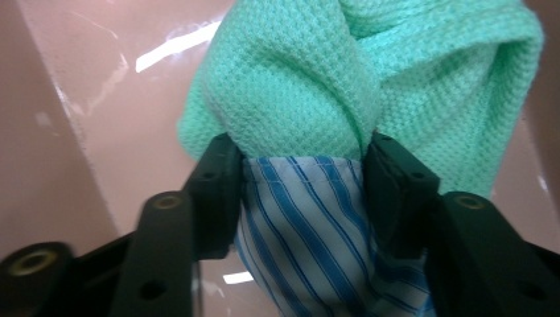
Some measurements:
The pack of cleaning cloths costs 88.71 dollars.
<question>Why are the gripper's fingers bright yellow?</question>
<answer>The gripper's fingers aren't yellow; they are black.</answer>
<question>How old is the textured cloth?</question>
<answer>I can't tell the cloth's age from a photo.</answer>
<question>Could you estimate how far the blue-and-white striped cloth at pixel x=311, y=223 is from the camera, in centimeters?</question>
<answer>8.6 centimetres</answer>
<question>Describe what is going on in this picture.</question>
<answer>A black two-fingered gripper is positioned around fabric lying on a shiny, pinkish-brown surface. The fabric includes a mint-green textured part and a blue-and-white striped part, meeting between the fingers.</answer>
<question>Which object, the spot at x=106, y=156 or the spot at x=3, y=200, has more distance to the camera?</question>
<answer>the spot at x=106, y=156</answer>
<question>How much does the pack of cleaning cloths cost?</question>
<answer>88.71 dollars</answer>
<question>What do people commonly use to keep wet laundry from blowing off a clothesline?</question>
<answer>Clothespins</answer>
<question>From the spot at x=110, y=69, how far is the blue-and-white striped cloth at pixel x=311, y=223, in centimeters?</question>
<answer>10.9 centimetres</answer>
